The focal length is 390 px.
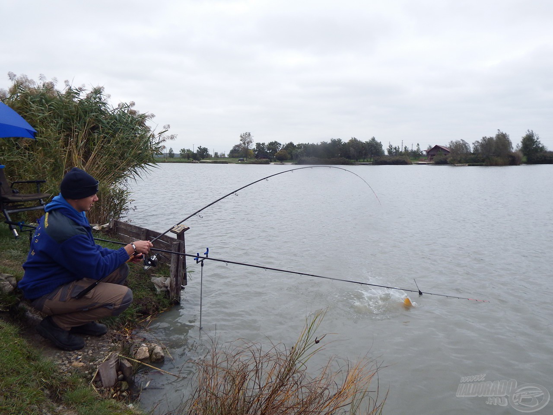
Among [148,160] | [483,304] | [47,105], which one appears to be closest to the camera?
[483,304]

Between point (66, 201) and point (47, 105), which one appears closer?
point (66, 201)

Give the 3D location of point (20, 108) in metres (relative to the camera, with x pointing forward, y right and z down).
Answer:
(8.09, -5.38, -2.08)

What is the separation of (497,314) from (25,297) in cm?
619

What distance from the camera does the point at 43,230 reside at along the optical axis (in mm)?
3158

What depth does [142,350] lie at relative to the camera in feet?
13.0

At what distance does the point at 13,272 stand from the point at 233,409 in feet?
10.3

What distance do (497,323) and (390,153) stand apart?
77.1 m

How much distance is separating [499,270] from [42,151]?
9.65 metres

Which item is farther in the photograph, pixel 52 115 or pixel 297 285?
pixel 52 115

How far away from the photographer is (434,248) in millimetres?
9922

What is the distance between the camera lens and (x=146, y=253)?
355 cm

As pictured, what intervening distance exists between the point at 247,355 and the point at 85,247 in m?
2.15

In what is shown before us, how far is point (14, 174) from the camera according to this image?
25.1ft

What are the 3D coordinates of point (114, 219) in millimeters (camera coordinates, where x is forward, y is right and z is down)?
(6934, -2921, 222)

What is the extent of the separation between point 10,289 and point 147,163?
21.7ft

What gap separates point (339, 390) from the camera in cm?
288

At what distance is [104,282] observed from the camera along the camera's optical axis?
3.79 meters

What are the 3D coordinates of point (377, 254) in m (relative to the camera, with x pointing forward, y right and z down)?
(9.46, 2.48, 1.16)

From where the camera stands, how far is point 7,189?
6074mm

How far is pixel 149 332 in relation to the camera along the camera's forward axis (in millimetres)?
4777

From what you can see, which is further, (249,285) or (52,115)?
(52,115)

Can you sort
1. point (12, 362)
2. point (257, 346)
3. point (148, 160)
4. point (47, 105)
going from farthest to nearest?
1. point (148, 160)
2. point (47, 105)
3. point (257, 346)
4. point (12, 362)
